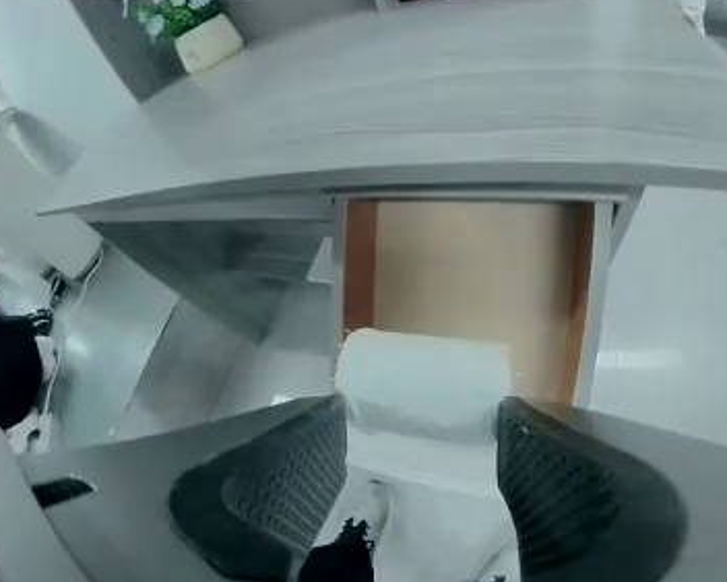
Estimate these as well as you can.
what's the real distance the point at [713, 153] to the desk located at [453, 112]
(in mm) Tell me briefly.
About 121 mm apart.
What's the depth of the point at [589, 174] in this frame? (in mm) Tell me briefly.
Approximately 96 mm.
